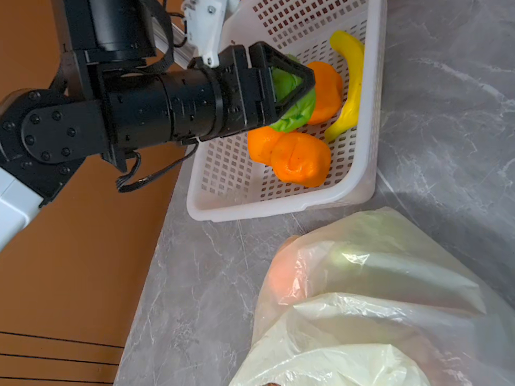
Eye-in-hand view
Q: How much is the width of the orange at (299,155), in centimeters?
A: 7.5
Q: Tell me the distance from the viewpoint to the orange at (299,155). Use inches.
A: 17.1
